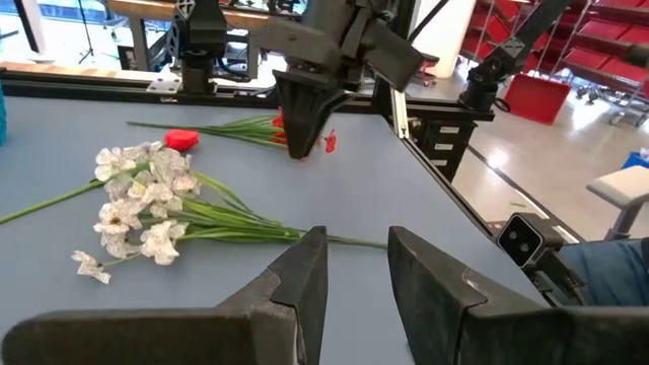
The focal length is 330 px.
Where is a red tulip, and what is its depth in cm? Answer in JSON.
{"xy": [181, 138], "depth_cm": 44.1}
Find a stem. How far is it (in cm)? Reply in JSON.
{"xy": [86, 189], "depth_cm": 35.7}
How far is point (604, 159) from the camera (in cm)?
318.8
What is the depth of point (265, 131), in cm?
50.2
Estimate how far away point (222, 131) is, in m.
0.511
